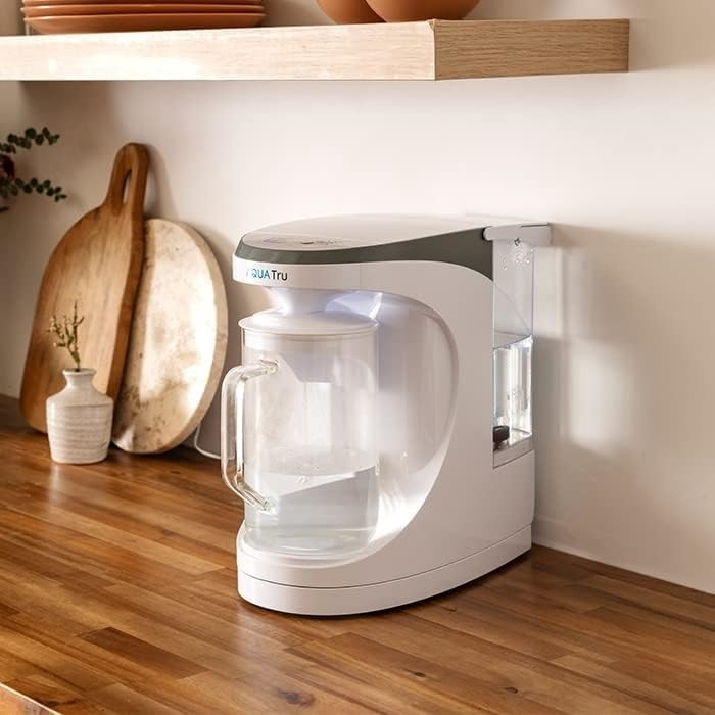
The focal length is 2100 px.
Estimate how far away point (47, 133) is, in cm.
248.9
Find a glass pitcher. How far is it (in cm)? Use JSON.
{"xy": [304, 431], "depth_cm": 187.0}
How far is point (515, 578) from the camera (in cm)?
193.6
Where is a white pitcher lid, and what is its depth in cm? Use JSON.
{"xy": [308, 324], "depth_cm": 181.6}
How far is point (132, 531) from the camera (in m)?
2.075
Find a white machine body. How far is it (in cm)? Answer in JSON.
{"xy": [417, 409], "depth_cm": 185.8}
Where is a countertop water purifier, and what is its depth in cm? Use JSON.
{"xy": [381, 409], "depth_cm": 186.7}
